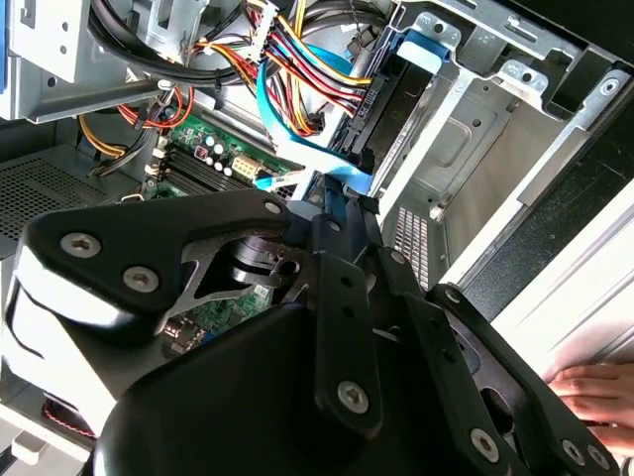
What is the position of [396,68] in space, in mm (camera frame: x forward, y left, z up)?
(154, -32, 66)

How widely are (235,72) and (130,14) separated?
0.11 m

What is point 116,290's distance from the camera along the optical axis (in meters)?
0.07

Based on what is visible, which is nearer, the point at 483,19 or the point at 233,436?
the point at 233,436

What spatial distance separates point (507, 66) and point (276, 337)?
12.8 cm

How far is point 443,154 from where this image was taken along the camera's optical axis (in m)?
0.31

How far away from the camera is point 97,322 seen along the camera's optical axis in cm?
6.7

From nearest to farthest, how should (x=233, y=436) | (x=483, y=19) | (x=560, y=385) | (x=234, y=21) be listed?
1. (x=233, y=436)
2. (x=483, y=19)
3. (x=234, y=21)
4. (x=560, y=385)

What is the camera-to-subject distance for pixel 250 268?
11.2 centimetres

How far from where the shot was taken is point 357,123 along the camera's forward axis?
157 mm

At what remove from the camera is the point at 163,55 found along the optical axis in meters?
0.27

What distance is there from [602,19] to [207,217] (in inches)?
5.07

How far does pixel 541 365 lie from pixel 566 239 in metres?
0.29

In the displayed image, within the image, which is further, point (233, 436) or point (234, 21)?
point (234, 21)

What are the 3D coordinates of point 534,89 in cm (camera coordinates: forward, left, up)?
(14.1, -8.0, 5.3)

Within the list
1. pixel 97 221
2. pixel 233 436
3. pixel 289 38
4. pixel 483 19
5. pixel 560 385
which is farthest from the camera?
pixel 560 385

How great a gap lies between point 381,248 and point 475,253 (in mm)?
59

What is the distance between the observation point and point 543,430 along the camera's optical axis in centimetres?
8.4

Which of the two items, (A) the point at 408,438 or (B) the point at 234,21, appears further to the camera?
(B) the point at 234,21

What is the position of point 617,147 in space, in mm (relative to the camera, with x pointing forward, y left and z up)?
(130, -101, 30)

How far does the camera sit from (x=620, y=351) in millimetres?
352

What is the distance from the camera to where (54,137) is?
1.257ft

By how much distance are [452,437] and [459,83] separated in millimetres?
129
